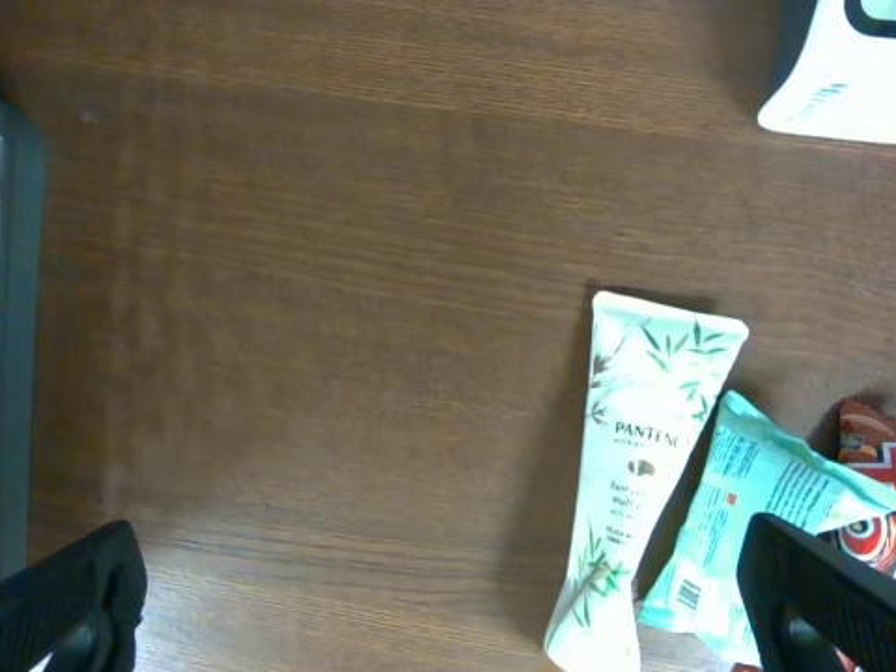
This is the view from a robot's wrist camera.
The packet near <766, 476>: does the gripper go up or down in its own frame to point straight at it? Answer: Move the gripper down.
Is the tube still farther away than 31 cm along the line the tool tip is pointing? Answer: No.
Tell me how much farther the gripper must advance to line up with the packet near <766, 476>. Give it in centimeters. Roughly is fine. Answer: The packet near <766, 476> is 16 cm ahead.
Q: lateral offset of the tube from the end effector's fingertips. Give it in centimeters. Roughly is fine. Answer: I'd say 11 cm right.
